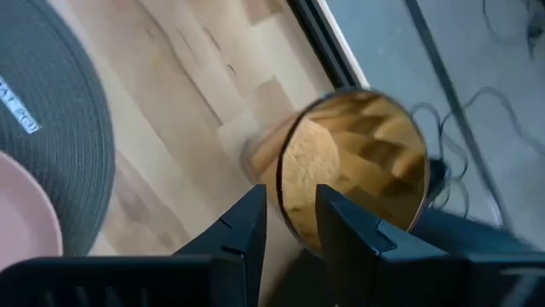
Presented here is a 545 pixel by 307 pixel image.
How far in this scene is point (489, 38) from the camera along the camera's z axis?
158.3cm

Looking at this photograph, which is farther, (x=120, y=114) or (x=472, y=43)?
(x=472, y=43)

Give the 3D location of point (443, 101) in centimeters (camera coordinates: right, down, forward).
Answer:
(92.6, -27.9, 148.3)

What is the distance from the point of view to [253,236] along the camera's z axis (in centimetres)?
6.7

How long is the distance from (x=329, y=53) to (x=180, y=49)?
15.3 centimetres

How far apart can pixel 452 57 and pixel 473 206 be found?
0.850 meters

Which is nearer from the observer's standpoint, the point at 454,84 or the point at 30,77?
the point at 30,77

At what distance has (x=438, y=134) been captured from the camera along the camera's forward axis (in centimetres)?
147.8

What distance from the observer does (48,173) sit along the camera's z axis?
0.234 m

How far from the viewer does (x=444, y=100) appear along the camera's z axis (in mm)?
1487

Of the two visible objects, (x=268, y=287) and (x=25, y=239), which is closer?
(x=25, y=239)

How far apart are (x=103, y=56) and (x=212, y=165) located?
0.454ft

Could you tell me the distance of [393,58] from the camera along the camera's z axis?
4.531 feet

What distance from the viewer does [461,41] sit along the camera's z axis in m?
1.517

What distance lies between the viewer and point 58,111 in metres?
0.235

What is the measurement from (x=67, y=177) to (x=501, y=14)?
2.214 meters

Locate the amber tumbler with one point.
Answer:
(353, 166)

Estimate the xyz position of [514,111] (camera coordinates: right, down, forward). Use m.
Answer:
(1.470, -0.255, 1.656)
